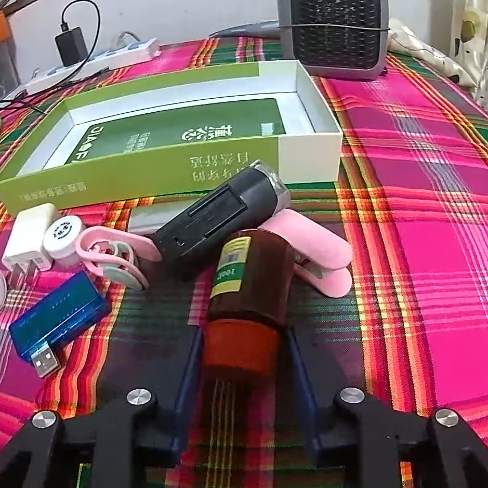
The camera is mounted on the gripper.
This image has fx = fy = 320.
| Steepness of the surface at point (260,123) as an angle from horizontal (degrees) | 1° |
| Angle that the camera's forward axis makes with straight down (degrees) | 41° |
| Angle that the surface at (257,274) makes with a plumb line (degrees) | 75° |
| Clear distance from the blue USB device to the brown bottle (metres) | 0.054m |
